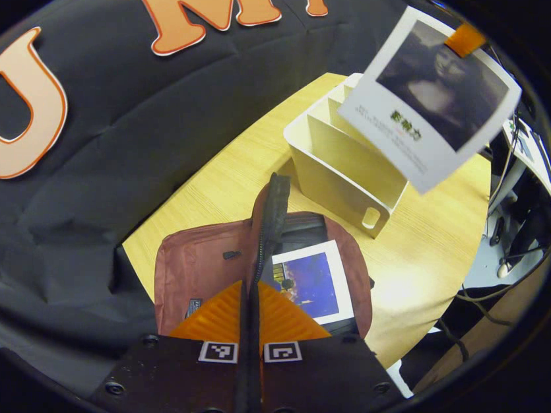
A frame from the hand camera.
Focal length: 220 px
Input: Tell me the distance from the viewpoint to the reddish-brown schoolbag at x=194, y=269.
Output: 34.1cm
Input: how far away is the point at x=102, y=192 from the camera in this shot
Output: 35.6cm
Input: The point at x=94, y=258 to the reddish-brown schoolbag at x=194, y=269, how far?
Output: 34.5cm
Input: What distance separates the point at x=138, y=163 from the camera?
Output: 39.8cm
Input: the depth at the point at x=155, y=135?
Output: 38.3cm
